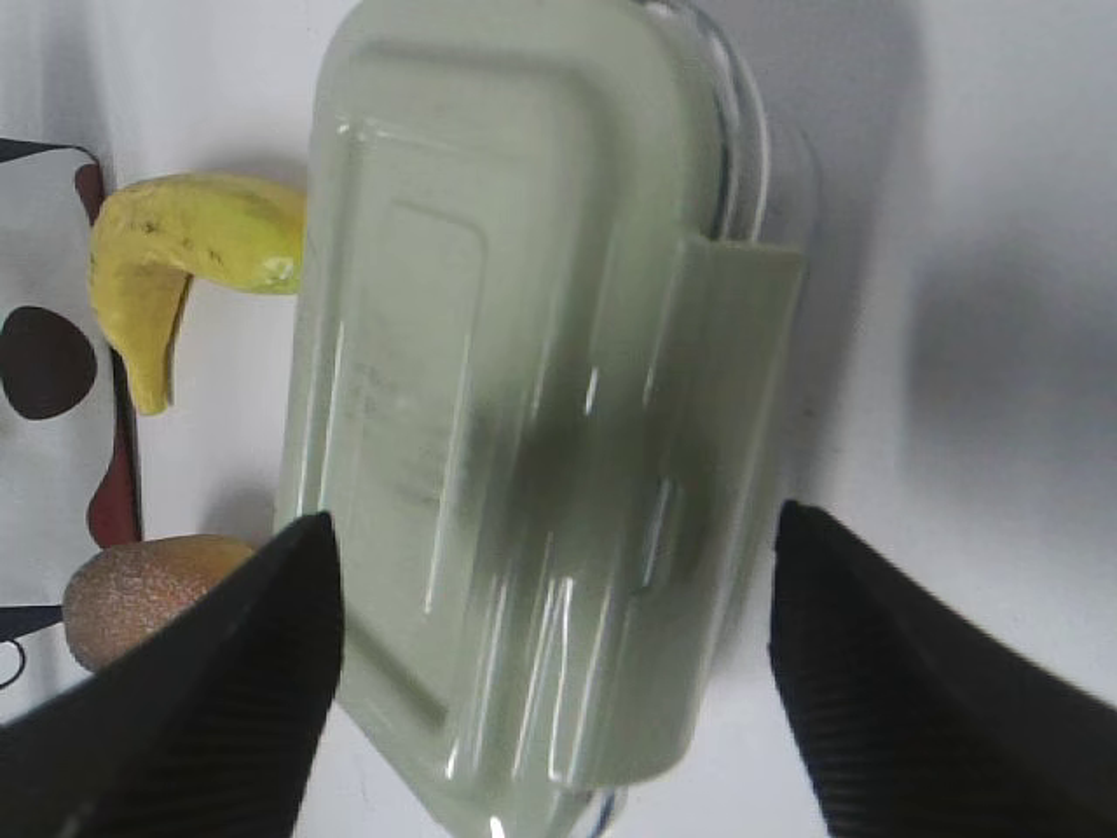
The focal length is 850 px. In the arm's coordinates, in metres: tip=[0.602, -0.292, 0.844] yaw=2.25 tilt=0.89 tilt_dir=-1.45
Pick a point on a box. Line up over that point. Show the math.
Box: at (524, 437)
Where the gripper would land: (554, 567)
Offset right in the image ≈ -0.003 m
Offset up in the image ≈ 0.018 m
Image right, in the arm's axes = (cos(yaw), sin(yaw)) = (cos(2.25), sin(2.25)) = (-0.628, 0.778)
Image up, in the arm's axes = (-sin(yaw), cos(yaw)) = (-0.778, -0.628)
Move = offset right · image right + offset up · image up = -0.003 · (-0.628, 0.778) + 0.018 · (-0.778, -0.628) = (-0.012, -0.014) m
New position = tip + move = (0.602, -0.292) + (-0.012, -0.014) = (0.590, -0.306) m
Length of the move = √((-0.012)² + (-0.014)²) = 0.018 m
Already lined up (within 0.02 m)? 0.018 < 0.02, so yes
